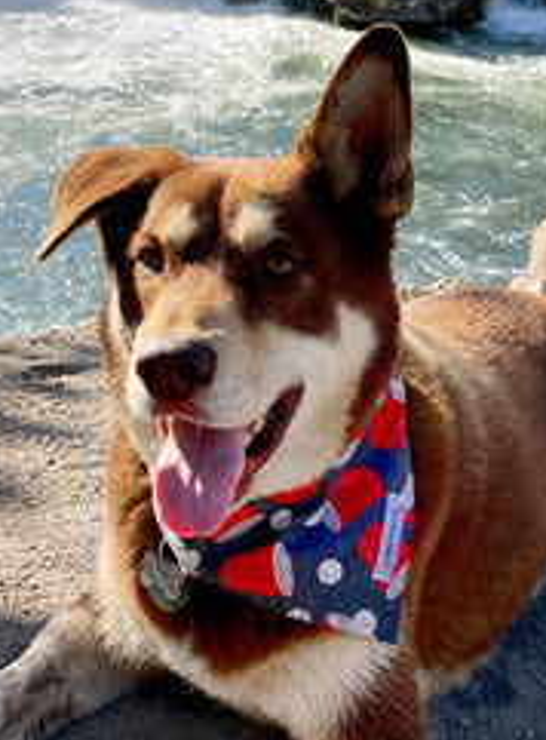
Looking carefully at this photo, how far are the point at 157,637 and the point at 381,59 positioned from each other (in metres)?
1.35

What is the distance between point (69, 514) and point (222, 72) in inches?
440

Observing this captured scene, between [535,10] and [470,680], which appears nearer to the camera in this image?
[470,680]

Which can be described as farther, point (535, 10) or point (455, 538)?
point (535, 10)

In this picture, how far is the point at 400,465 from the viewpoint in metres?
2.63

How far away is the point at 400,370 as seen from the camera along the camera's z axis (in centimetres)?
288

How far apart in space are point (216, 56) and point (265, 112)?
260cm

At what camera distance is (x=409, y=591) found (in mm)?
2733

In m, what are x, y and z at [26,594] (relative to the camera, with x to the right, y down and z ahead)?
(-0.74, 0.66, 3.43)

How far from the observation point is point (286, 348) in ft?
7.46

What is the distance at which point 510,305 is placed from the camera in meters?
3.70

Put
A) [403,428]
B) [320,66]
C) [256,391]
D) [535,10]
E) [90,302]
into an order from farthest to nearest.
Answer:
[535,10], [320,66], [90,302], [403,428], [256,391]

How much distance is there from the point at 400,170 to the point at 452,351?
988 mm

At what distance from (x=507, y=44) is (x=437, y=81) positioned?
2.46m

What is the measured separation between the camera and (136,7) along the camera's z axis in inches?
710

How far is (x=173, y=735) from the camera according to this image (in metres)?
2.87

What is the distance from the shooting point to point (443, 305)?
3729 millimetres

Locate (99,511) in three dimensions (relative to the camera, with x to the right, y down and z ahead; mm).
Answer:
(-617, 495, 4095)

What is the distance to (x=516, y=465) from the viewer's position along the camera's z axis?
321cm

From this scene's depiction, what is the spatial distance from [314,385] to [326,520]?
0.99 feet

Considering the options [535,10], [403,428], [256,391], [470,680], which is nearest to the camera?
[256,391]

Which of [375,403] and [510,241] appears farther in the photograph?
[510,241]

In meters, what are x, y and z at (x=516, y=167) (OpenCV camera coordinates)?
(2.48, -2.09, 12.00)
